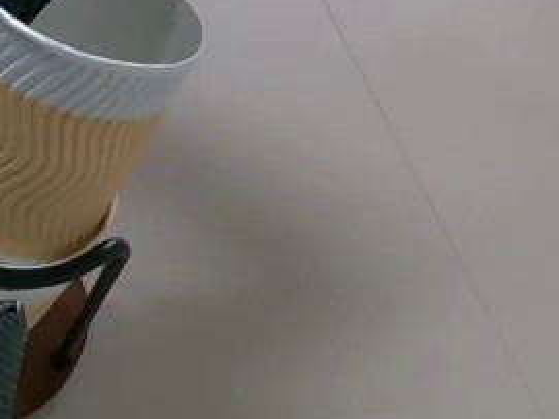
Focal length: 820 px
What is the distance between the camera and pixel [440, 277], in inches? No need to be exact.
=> Looks like 19 in.
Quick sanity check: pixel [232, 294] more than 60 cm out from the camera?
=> no
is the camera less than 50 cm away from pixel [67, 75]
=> yes
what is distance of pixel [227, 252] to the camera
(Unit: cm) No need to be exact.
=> Its depth is about 43 cm.
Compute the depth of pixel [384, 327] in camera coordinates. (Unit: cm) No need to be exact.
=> 45 cm, roughly.
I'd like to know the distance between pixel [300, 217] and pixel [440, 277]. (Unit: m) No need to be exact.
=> Around 0.09 m.
